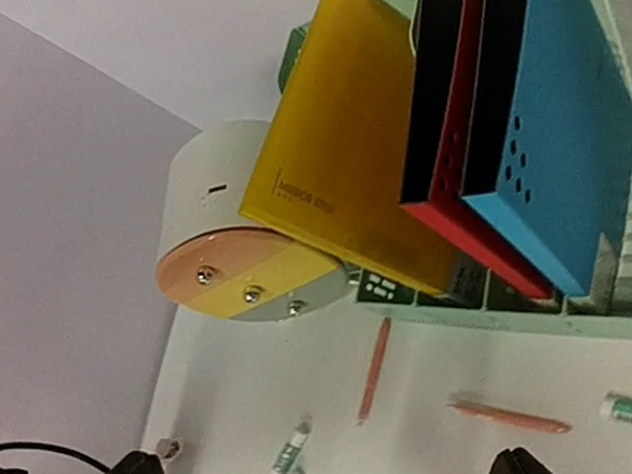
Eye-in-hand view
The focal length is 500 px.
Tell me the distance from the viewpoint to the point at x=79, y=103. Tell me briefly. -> Around 86.4cm.
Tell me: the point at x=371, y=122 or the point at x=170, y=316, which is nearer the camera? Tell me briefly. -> I'd say the point at x=371, y=122.
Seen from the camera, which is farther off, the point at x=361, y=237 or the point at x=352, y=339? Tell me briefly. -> The point at x=352, y=339 is deeper.
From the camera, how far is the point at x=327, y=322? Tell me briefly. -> Close to 70.6cm.
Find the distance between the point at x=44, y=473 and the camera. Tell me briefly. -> 78.4cm from the camera.
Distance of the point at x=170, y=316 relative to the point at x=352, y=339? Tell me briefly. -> Close to 48.3cm.
